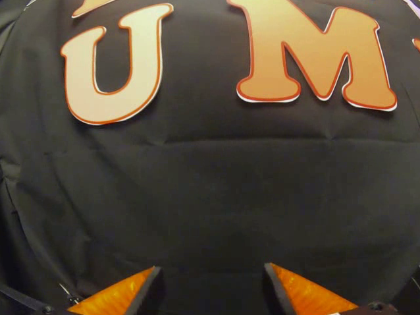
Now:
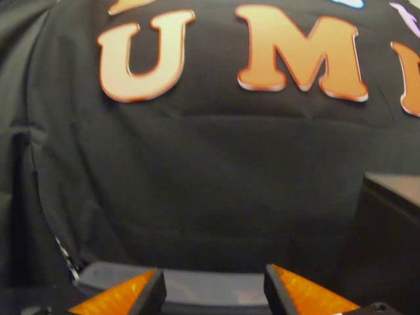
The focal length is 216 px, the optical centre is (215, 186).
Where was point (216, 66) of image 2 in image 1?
[207, 73]
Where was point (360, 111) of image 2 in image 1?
[387, 124]
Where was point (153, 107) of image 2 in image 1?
[131, 131]
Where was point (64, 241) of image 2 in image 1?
[58, 276]
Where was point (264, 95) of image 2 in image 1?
[272, 110]
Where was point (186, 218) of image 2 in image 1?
[185, 257]
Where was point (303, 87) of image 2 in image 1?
[322, 96]
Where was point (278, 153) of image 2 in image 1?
[292, 183]
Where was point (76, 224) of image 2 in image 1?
[68, 259]
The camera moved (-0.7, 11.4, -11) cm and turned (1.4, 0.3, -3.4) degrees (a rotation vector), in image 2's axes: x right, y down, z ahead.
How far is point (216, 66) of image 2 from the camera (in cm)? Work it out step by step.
In image 1: (207, 73)
Lens distortion: too large to triangulate
Depth ≈ 48.5 cm
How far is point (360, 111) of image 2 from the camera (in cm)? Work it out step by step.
In image 1: (387, 124)
Lens distortion: too large to triangulate
Depth ≈ 46.9 cm
